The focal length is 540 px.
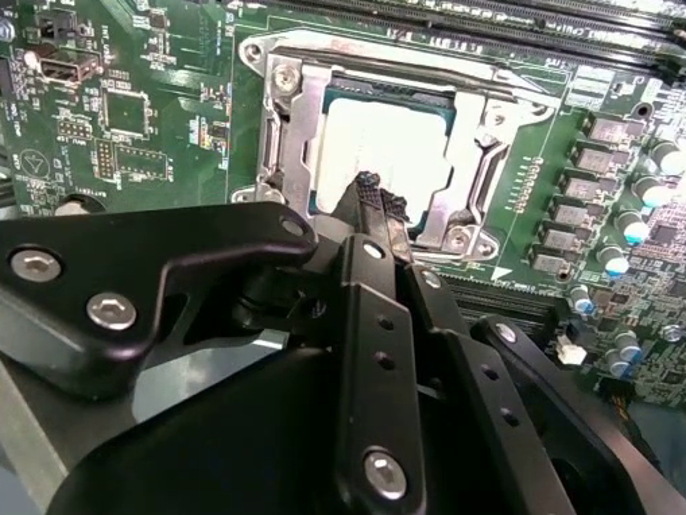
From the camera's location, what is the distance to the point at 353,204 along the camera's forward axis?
0.148 meters

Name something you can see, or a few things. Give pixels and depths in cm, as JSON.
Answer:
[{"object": "cpu", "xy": [376, 151], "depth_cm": 17.8}]

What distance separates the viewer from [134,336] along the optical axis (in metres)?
0.070

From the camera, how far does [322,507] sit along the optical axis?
0.202ft

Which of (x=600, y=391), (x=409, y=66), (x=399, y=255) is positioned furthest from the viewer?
(x=600, y=391)

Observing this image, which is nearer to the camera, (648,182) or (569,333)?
(648,182)

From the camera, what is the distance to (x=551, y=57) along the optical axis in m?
0.162

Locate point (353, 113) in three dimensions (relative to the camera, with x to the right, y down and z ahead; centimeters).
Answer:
(0.3, -4.6, 17.2)

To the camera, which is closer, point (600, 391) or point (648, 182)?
point (648, 182)

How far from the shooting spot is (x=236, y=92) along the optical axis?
181 mm

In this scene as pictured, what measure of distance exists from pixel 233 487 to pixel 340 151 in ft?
0.442

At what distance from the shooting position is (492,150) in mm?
178

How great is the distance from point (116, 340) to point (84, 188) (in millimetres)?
164

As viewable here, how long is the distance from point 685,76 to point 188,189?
0.546ft

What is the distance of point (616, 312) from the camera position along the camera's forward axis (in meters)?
0.214

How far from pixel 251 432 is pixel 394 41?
0.133m

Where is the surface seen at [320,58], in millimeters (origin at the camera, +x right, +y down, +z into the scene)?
(-7, -63, 168)

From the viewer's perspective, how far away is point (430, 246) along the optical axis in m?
0.199
